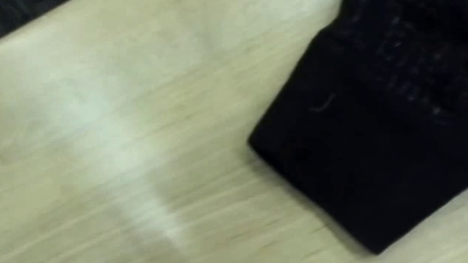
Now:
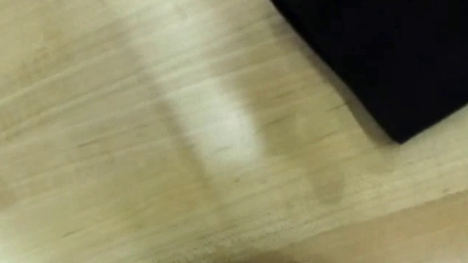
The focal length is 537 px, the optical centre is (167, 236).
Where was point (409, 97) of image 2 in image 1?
[378, 217]
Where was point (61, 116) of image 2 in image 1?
[78, 256]
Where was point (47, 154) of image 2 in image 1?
out of view
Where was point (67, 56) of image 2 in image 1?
[81, 205]
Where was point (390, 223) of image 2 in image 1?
out of view
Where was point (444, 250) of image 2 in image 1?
out of view
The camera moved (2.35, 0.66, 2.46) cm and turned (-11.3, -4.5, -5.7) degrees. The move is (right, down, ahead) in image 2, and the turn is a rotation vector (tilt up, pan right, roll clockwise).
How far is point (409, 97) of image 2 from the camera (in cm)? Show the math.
Same point in image 1: (378, 217)
Lens distortion: small
Corrected for the turn = (378, 217) rotated by (11.3, 4.5, 5.7) degrees = (440, 131)
Disparity in y = 131 - 97 = 34 px
Pixels from centre = 131 - 236 = -105 px
Depth = (focal length · move down - pixels from centre · move ahead) / disparity = (537 · 0.66 - (-105) · 2.46) / 34 = (354.42 - (-258.3)) / 34 = 612.72 / 34 = 18.0 cm
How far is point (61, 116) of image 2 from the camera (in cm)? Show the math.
Same point in image 1: (78, 256)
Lens distortion: small
Corrected for the turn = (78, 256) rotated by (11.3, 4.5, 5.7) degrees = (124, 143)
Disparity in x = 124 - 61 = 63 px
Pixels from centre = 124 - 167 = -43 px
Depth = (focal length · move right - pixels from centre · move ahead) / disparity = (537 · 2.35 - (-43) · 2.46) / 63 = (1261.95 - (-105.78)) / 63 = 1367.73 / 63 = 21.7 cm
